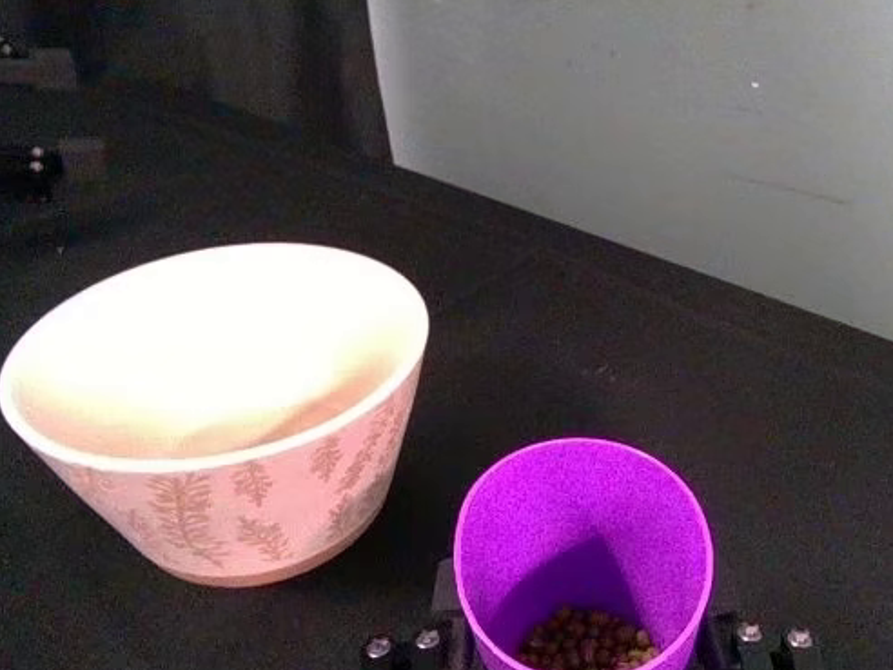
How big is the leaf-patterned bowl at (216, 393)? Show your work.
Physical span ≈ 12.8 cm
Edges: (11, 352), (399, 448)
Apparent span = √((399 − 11)² + (448 − 352)²) = 400 px
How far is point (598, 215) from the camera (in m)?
0.845
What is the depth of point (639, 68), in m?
0.731
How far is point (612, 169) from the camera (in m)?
0.806
